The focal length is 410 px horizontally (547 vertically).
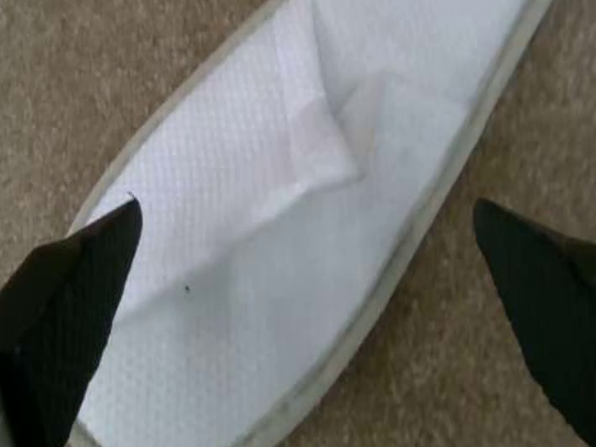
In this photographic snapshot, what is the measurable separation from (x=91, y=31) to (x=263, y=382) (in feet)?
0.50

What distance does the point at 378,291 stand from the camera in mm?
144

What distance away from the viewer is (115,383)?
0.463 ft

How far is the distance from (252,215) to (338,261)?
1.29 inches

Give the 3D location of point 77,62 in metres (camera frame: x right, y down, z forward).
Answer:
(-0.108, -0.059, 0.190)

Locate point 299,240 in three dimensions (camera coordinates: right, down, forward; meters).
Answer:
(0.000, 0.004, 0.144)

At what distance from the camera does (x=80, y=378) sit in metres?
0.09

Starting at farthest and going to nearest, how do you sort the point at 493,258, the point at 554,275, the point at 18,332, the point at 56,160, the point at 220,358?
the point at 56,160, the point at 220,358, the point at 493,258, the point at 554,275, the point at 18,332

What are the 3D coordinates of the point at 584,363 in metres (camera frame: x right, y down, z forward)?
(0.057, 0.021, 0.084)

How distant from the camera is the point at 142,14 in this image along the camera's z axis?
191mm

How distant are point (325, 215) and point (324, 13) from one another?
6.1 centimetres

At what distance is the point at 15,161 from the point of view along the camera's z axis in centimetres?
18.4

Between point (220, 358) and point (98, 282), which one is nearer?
point (98, 282)

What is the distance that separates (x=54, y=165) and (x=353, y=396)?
15.4cm

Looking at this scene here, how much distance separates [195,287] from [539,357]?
4.10 inches

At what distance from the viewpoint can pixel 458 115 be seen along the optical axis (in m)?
0.15

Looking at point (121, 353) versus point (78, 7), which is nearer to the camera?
point (121, 353)

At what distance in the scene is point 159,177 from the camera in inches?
6.14

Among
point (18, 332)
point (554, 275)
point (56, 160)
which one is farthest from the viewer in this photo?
point (56, 160)

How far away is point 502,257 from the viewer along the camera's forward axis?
11.0cm

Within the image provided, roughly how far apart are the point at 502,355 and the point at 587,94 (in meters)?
0.08

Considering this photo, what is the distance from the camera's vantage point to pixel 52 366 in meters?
0.07

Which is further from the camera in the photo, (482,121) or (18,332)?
(482,121)
